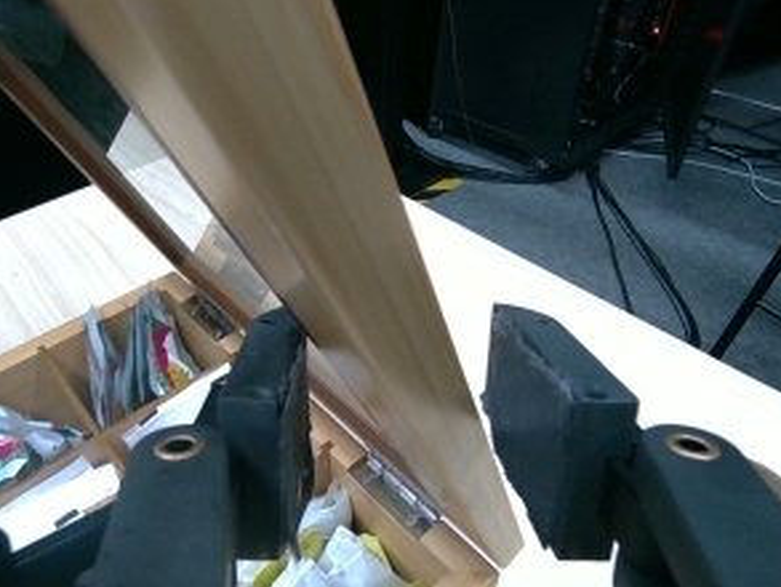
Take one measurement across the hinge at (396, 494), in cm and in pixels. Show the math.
Physical size ~ 3.6 cm
Edges: (363, 461), (429, 527)
Apparent size = sqrt((429 - 363)**2 + (527 - 461)**2) = 93 px
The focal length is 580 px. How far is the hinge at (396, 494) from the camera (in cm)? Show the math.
Depth = focal length * physical size / apparent size = 580 * 3.6 / 93 = 22.5 cm
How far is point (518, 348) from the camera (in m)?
0.088
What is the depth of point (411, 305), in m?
0.078
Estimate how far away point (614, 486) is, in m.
0.071
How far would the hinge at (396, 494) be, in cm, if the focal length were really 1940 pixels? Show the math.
Depth = focal length * physical size / apparent size = 1940 * 3.6 / 93 = 75.1 cm
